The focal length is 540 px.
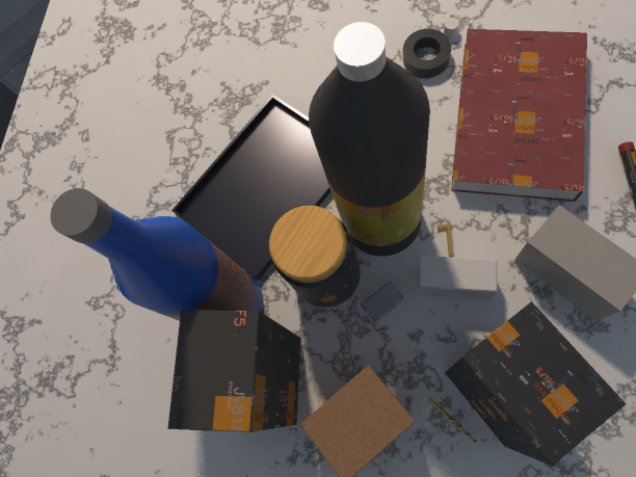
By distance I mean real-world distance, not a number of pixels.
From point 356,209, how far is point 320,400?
219mm

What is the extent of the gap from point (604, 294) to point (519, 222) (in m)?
0.126

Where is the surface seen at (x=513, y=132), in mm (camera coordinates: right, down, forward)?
(213, -115, 582)

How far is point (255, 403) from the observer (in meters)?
0.404

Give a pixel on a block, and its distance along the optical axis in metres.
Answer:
[582,265], 0.495 metres

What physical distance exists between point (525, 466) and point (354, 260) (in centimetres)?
25.6

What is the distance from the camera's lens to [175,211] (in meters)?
0.637

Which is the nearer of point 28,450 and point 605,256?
point 605,256

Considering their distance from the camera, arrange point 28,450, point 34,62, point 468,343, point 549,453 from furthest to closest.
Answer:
point 34,62 > point 28,450 > point 468,343 > point 549,453

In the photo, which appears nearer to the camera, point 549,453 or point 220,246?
point 549,453

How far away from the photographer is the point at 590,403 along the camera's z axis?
35.6 centimetres

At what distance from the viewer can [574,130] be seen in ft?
1.878

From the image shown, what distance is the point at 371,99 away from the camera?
13.32 inches

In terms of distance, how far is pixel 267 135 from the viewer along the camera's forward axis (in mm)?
660

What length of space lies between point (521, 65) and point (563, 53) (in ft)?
0.160

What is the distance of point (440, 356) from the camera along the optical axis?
554mm

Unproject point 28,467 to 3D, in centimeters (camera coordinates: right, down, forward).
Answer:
(-31.4, 24.8, 58.8)

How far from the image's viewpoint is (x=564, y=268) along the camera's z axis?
0.496 metres

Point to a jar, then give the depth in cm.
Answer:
[315,256], 47.2 cm

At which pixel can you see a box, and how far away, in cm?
(534, 388), 36.4 cm
